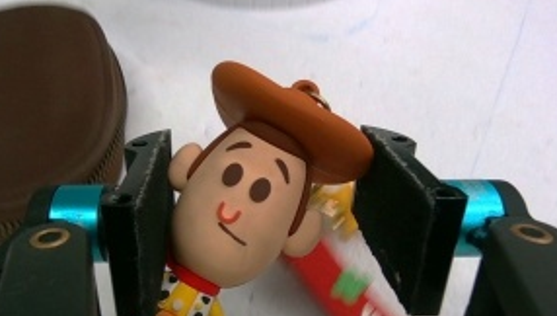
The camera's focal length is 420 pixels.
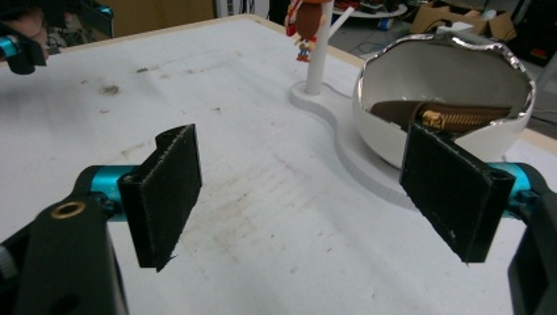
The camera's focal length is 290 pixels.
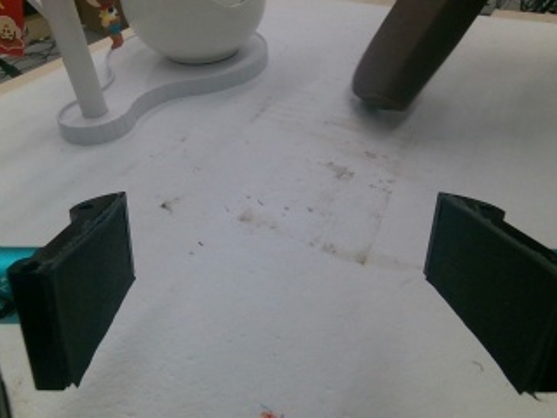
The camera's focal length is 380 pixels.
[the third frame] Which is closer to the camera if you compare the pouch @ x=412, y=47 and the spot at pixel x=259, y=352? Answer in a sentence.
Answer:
Out of the pouch @ x=412, y=47 and the spot at pixel x=259, y=352, closest to the camera is the spot at pixel x=259, y=352.
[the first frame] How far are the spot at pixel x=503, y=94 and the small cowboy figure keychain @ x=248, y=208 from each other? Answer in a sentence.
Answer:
The 3D distance between the spot at pixel x=503, y=94 and the small cowboy figure keychain @ x=248, y=208 comes to 16.6 centimeters.
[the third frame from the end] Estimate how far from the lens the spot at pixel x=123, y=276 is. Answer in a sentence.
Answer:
The camera sees the spot at pixel x=123, y=276 at a depth of 7.6 centimeters.
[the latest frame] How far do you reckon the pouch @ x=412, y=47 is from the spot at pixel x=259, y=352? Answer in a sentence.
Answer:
Measured point to point, the pouch @ x=412, y=47 and the spot at pixel x=259, y=352 are 23.2 centimeters apart.
